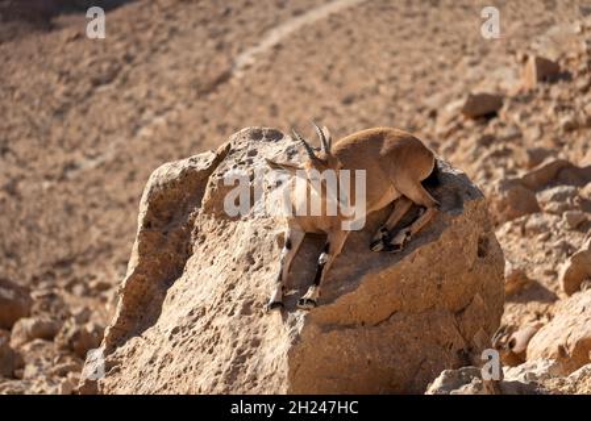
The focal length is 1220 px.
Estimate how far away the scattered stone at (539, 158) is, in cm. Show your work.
Endpoints: (525, 153), (554, 153)
True span ≈ 35.7 cm
Span in pixels = 554 - 525 = 29 px
Depth = focal length * true span / span in pixels = 1220 * 35.7 / 29 = 1501.9 cm
